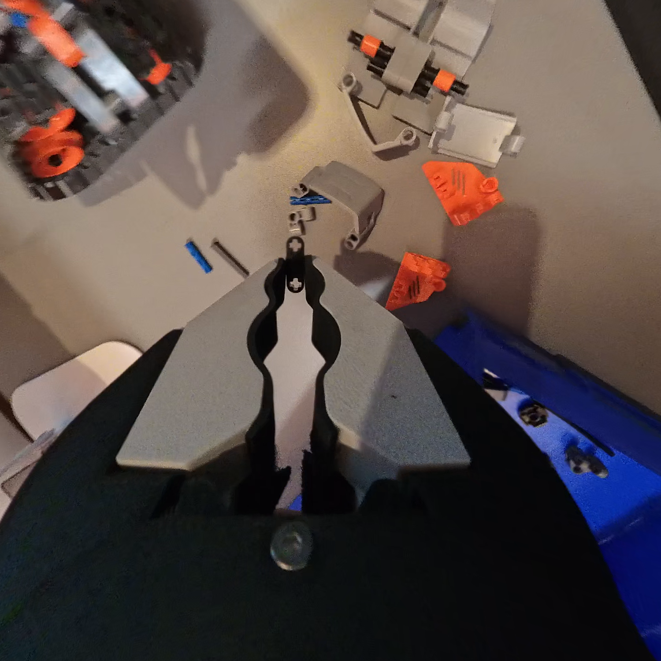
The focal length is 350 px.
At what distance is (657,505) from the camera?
0.27m

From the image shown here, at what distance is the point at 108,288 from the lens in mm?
248

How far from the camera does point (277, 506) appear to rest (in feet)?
1.06

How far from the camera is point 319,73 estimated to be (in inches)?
7.05

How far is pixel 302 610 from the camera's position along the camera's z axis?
0.05 m

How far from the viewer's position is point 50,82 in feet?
0.43

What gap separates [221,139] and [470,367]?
0.18 m

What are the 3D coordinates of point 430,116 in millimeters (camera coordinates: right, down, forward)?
(50, -112, 181)

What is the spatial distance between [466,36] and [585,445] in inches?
9.84

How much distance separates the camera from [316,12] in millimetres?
168

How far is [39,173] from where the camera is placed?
0.19m

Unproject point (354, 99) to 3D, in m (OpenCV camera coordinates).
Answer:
(0.012, -0.126, 0.184)

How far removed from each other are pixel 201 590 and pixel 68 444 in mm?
39

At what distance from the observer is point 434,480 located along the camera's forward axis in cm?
6.6

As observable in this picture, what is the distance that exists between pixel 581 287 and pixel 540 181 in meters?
0.07

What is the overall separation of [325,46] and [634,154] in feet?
0.54

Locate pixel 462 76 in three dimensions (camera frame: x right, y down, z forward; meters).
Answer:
(0.065, -0.128, 0.175)

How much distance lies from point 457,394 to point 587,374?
7.89 inches
